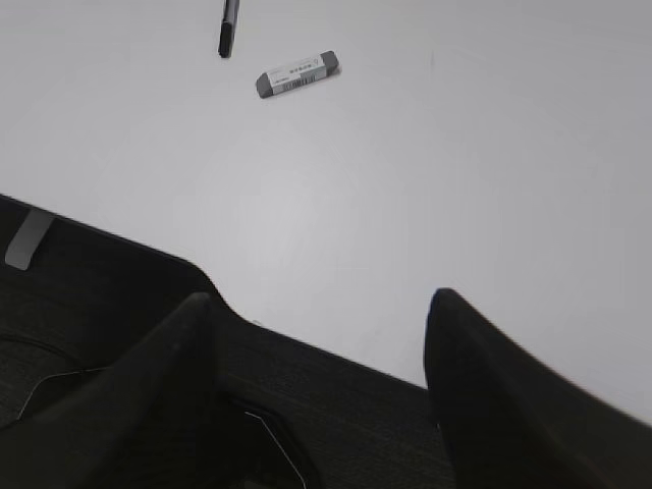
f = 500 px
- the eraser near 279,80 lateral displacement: Left 0.027 m.
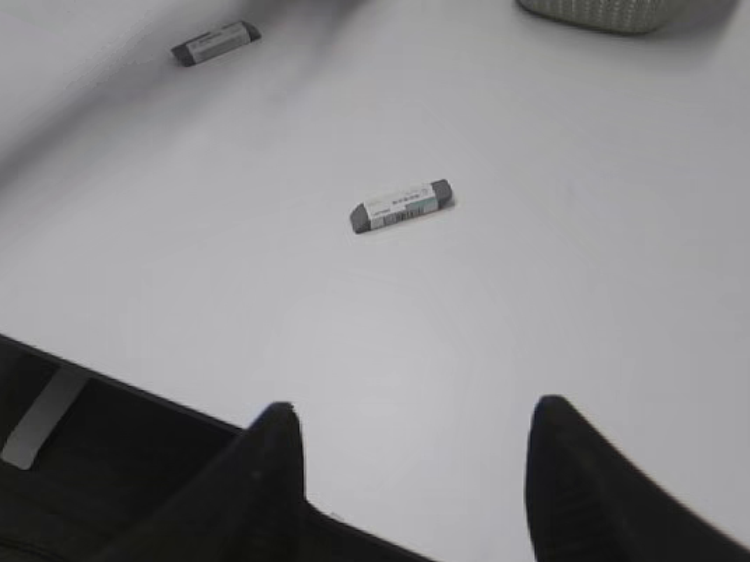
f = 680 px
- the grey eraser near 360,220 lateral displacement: Left 0.029 m.
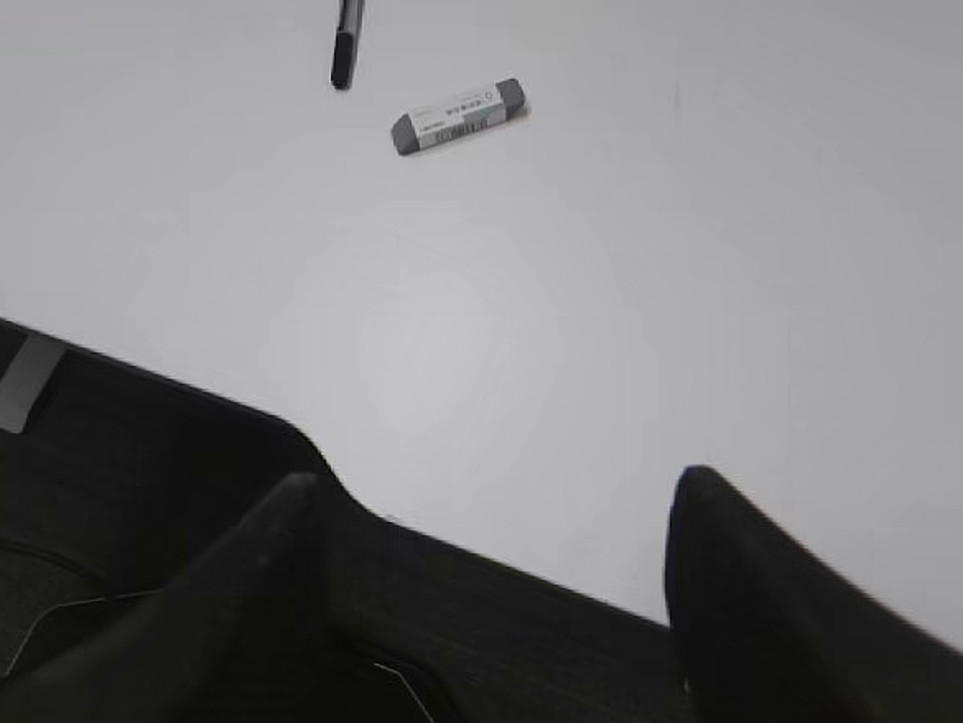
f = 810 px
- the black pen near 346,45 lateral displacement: Left 0.069 m.
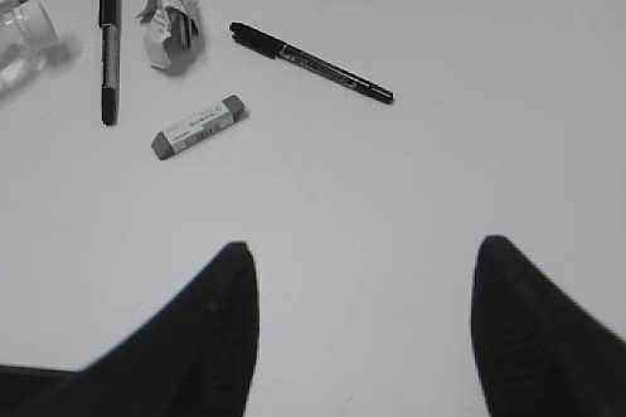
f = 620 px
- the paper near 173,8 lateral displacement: Left 0.130 m.
